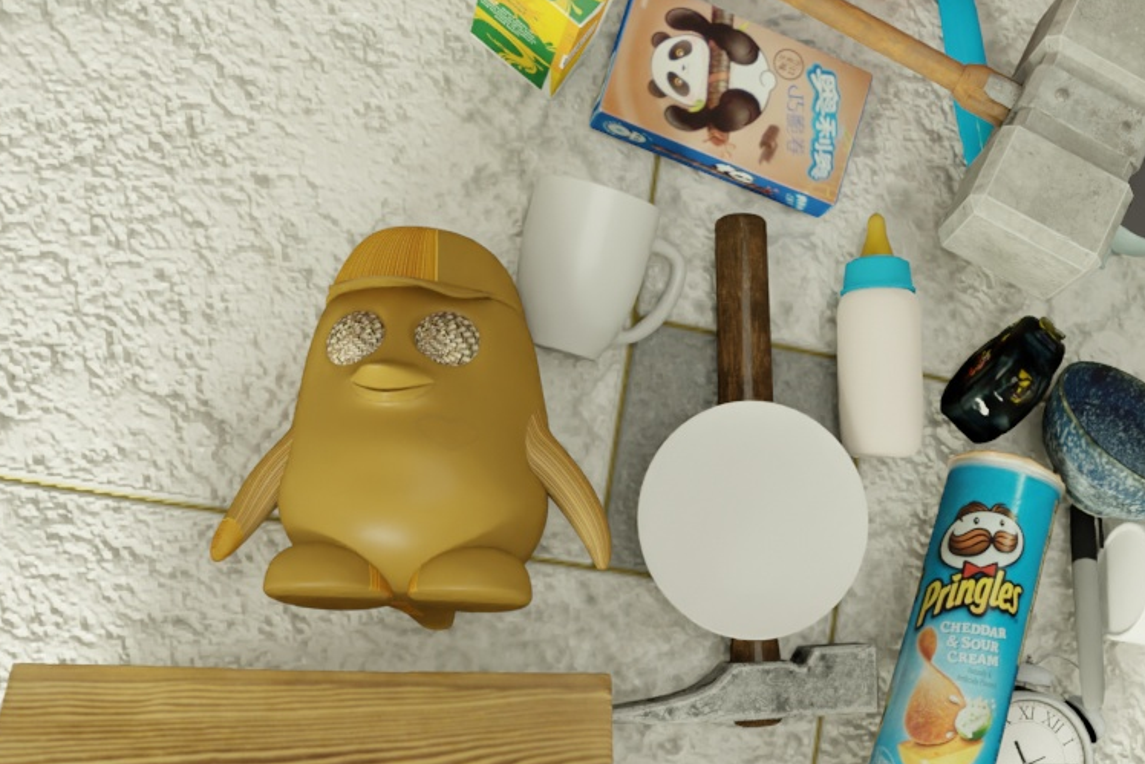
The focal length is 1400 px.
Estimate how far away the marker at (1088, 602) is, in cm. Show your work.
Edges: (1082, 511), (1093, 724)
Real span parallel to the image plane ≈ 13.3 cm
Apparent span = sqrt((1093 - 1082)^2 + (724 - 511)^2) = 213 px
Distance from the camera = focal length * real span / apparent span = 1400 * 13.3 / 213 = 87.4 cm
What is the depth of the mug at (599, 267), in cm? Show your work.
Edges: (589, 180), (589, 359)
Real span parallel to the image plane ≈ 10.1 cm
Apparent span = 359 - 180 = 179 px
Distance from the camera = focal length * real span / apparent span = 1400 * 10.1 / 179 = 79.0 cm
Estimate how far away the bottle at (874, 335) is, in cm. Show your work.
Edges: (874, 214), (883, 457)
Real span parallel to the image plane ≈ 14.6 cm
Apparent span = sqrt((883 - 874)^2 + (457 - 214)^2) = 243 px
Distance from the camera = focal length * real span / apparent span = 1400 * 14.6 / 243 = 84.1 cm
